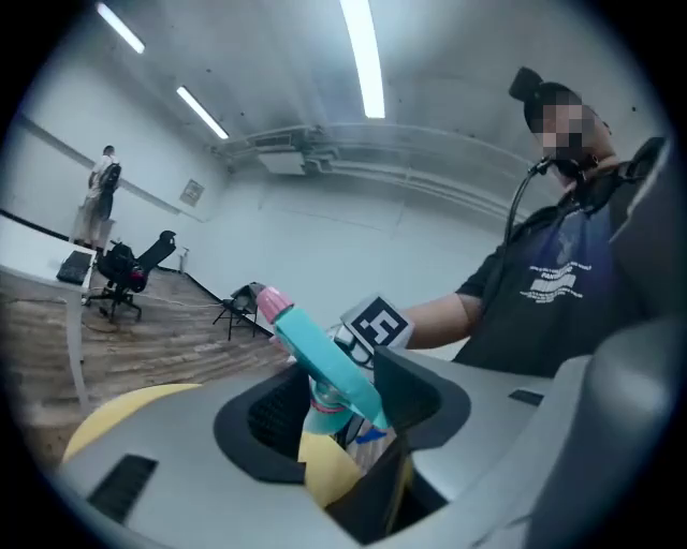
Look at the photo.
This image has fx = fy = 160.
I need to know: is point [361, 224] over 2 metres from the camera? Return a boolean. True
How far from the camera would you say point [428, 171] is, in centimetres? 244.5 centimetres
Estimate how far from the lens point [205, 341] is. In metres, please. 1.663 metres
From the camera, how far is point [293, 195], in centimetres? 324.9 centimetres
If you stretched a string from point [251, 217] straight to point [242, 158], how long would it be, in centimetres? 191.7 centimetres
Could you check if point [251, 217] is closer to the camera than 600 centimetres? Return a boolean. True
